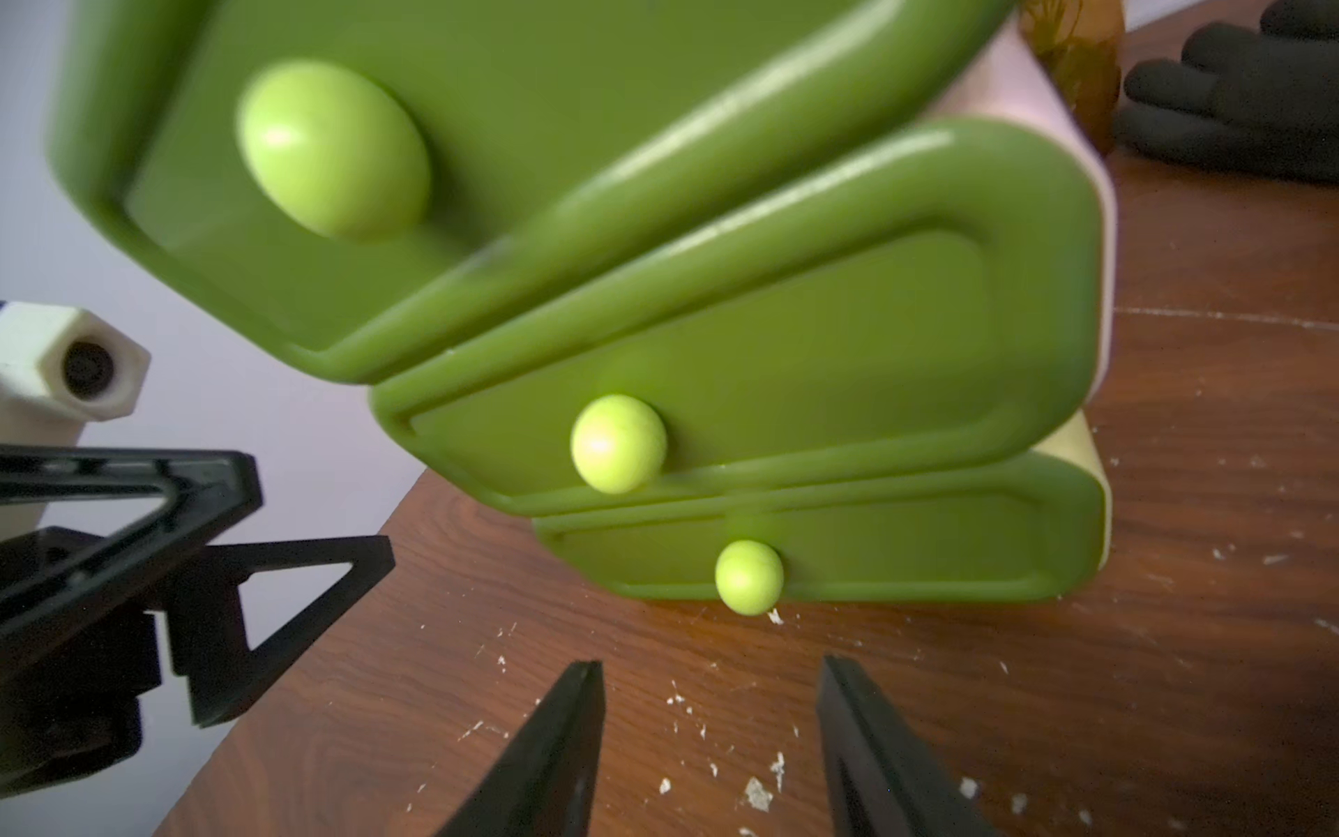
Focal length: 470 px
<question>Quick check: width of the bottom knob? (in inches)</question>
<answer>I'd say 0.9 inches.</answer>
